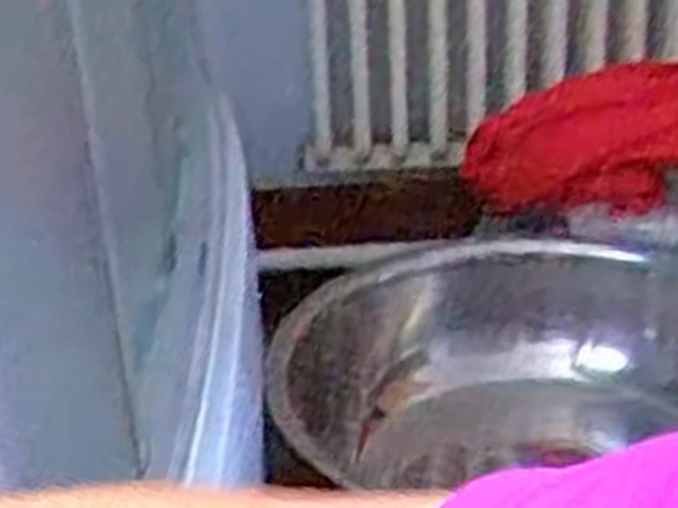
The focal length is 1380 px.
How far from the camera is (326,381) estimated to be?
51.74 inches

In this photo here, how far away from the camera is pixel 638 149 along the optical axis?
1.475 meters

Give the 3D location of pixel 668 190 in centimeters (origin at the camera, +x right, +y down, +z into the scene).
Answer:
(33.9, -6.6, 144.5)

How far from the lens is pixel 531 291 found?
141.8 cm

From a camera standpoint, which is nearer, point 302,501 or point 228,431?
point 302,501

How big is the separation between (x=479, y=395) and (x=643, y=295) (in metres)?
0.194

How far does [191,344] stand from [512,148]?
54.0 cm

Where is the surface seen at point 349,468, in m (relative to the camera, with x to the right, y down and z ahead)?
(0.010, 0.206, 1.327)

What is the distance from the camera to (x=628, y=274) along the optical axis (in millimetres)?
1406

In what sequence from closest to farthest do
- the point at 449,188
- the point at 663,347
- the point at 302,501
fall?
the point at 302,501 < the point at 663,347 < the point at 449,188

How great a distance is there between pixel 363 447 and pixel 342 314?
129 millimetres

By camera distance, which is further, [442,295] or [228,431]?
[442,295]

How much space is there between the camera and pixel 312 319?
131.1 cm

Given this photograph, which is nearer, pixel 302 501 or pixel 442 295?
pixel 302 501

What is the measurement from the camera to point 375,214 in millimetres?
1673

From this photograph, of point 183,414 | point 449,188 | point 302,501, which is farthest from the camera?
point 449,188

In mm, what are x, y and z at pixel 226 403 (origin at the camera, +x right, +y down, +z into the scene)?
(-100, 134, 1231)

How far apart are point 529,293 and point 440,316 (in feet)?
0.351

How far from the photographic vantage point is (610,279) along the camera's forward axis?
141.2 cm

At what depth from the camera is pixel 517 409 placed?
139.0 cm

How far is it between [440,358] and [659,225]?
0.266m

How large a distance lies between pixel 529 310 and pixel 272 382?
296 mm

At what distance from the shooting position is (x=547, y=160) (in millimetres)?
1564
